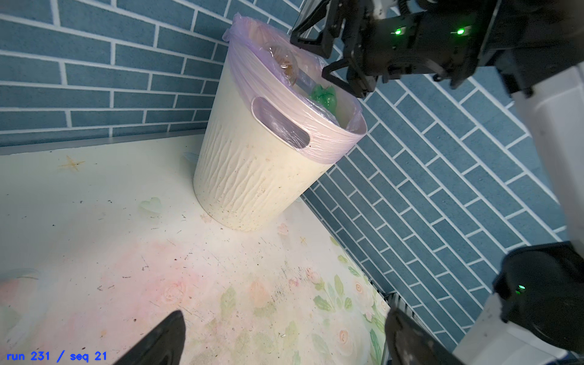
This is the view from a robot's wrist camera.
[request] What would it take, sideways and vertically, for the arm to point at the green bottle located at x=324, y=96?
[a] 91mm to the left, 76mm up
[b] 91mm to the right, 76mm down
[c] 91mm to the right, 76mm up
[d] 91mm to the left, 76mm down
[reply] [c] 91mm to the right, 76mm up
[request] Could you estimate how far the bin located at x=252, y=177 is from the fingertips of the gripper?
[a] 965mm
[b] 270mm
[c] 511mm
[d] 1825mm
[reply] [b] 270mm
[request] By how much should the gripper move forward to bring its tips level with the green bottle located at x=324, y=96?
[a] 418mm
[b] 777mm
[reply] [a] 418mm
